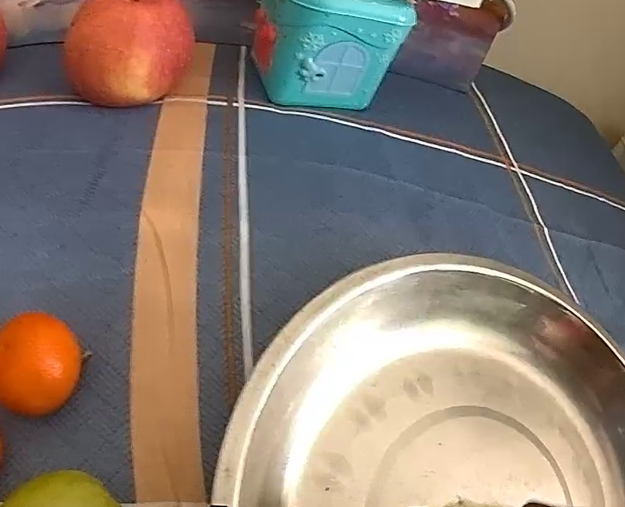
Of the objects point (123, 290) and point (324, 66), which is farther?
point (324, 66)

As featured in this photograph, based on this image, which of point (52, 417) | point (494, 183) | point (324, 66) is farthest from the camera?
point (494, 183)

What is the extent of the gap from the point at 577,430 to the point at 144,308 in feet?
0.694

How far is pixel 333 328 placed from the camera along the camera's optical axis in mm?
169

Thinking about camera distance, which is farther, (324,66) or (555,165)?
(555,165)

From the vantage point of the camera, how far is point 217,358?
0.173m

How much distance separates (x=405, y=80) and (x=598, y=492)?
31.1cm

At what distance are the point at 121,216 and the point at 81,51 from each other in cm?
10.5

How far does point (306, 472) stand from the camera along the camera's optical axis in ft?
0.512

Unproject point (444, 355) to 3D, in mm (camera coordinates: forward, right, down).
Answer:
(203, 59, 44)

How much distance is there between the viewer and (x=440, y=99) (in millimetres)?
351

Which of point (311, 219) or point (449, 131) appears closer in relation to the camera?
point (311, 219)

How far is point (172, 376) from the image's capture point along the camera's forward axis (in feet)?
0.541

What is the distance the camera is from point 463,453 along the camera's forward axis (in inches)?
7.08

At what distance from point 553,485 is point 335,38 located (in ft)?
0.846

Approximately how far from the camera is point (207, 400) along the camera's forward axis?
0.536 feet

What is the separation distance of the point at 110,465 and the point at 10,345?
0.055 metres

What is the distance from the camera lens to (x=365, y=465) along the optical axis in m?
0.165

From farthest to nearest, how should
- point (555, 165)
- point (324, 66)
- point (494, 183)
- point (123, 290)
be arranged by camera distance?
point (555, 165) → point (494, 183) → point (324, 66) → point (123, 290)

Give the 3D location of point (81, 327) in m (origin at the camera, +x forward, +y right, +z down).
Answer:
(0.166, -0.088, 0.024)

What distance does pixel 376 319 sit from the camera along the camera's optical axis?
0.608 feet

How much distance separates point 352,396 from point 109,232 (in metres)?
0.123

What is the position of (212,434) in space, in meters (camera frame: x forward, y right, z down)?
(0.157, -0.036, 0.063)
